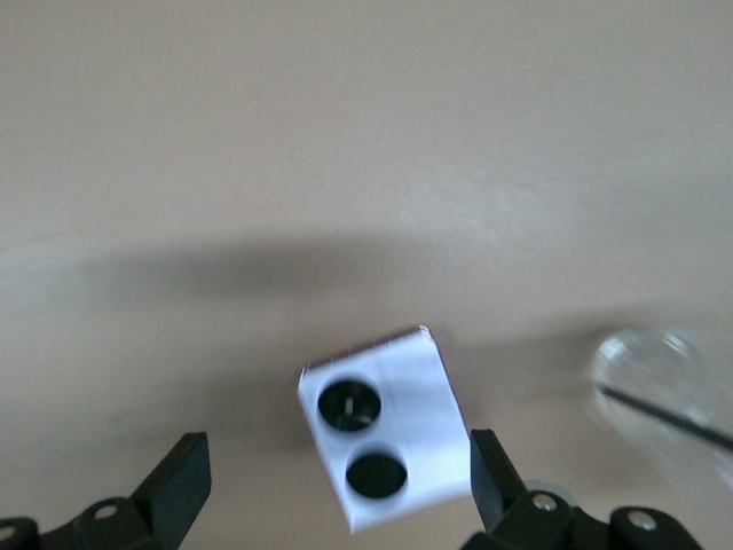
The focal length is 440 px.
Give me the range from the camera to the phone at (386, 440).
Approximately 22.8 cm.

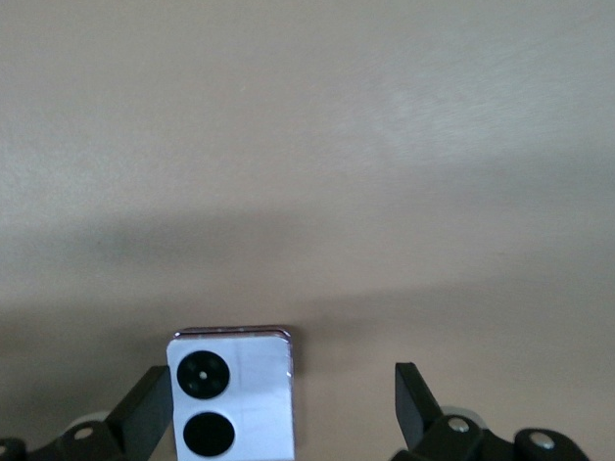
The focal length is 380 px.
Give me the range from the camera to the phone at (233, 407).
Approximately 22.9 cm.

